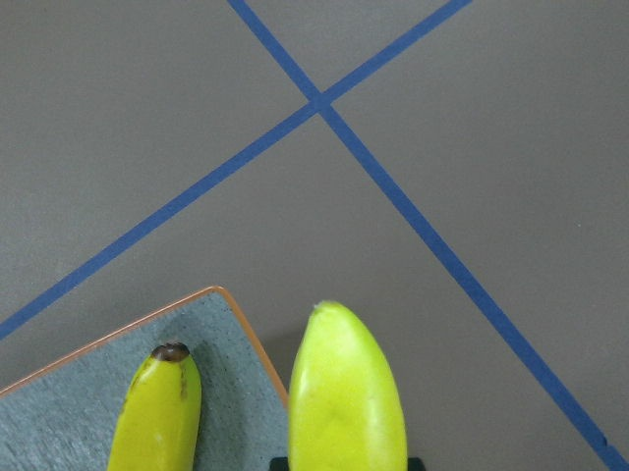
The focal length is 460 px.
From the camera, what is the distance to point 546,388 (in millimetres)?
264

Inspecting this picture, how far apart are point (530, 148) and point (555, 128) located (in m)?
0.02

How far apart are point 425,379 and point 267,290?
4.40 inches

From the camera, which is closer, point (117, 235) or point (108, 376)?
point (108, 376)

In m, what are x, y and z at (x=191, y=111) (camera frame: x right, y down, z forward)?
(-0.090, -0.092, 0.333)

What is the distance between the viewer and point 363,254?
0.29m

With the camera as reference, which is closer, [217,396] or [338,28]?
[217,396]

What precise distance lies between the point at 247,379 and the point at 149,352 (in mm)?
55

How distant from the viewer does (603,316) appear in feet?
0.88

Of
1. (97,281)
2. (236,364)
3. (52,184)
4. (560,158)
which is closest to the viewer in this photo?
(236,364)

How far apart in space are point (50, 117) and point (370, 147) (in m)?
0.24

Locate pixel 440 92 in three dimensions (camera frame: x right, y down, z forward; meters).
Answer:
(0.086, -0.099, 0.311)

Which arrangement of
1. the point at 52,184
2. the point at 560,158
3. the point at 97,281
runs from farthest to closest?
the point at 52,184, the point at 97,281, the point at 560,158

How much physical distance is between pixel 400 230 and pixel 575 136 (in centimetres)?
12.8

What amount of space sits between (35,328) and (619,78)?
426 mm

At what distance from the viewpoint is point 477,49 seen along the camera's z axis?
315mm

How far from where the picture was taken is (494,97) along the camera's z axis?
306mm

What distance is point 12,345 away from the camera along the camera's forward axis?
0.31m

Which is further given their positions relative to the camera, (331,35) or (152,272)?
(331,35)

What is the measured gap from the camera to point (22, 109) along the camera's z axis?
0.35 m

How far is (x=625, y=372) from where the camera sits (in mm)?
261

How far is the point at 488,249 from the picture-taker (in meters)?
0.28

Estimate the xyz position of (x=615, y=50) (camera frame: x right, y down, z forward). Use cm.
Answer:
(20.1, -12.5, 30.2)
